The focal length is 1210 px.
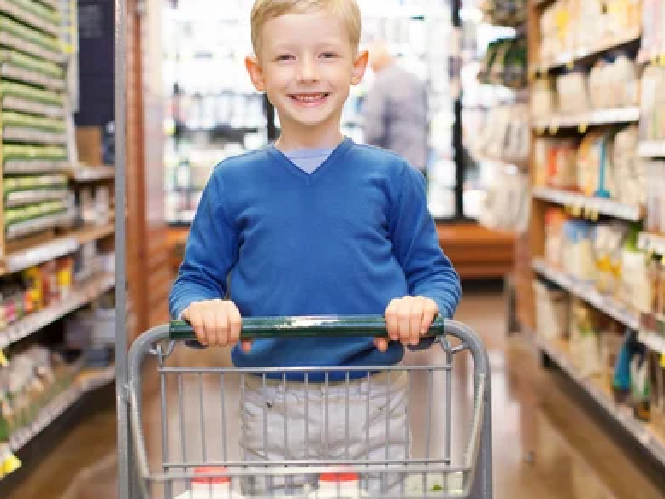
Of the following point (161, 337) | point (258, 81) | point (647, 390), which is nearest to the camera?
point (161, 337)

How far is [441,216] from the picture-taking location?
11243mm

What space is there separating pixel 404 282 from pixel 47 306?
3.28 metres

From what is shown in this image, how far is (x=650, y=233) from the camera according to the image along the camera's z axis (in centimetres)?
457

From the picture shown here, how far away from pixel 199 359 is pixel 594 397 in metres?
2.27

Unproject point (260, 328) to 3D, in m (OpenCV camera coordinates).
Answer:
(-0.11, 0.12, 1.84)

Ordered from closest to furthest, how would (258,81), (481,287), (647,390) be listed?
1. (258,81)
2. (647,390)
3. (481,287)

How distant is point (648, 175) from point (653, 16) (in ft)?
1.96

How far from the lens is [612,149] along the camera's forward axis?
542 centimetres

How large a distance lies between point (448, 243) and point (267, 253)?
8.84 metres

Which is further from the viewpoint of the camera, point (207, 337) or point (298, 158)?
point (298, 158)

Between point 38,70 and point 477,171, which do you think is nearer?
point 38,70

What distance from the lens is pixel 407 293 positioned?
87.8 inches

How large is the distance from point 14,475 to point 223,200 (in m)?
2.92

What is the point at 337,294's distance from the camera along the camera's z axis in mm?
2140

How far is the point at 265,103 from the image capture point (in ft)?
38.2

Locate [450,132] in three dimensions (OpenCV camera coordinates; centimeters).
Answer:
(112, -111, 1142)

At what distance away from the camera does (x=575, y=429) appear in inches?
214

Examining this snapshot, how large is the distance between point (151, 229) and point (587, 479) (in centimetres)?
316

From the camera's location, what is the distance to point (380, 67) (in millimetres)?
8447

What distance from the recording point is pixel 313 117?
81.5 inches

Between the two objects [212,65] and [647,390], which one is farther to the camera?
[212,65]

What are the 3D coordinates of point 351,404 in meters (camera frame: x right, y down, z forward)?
(0.03, 0.26, 2.06)
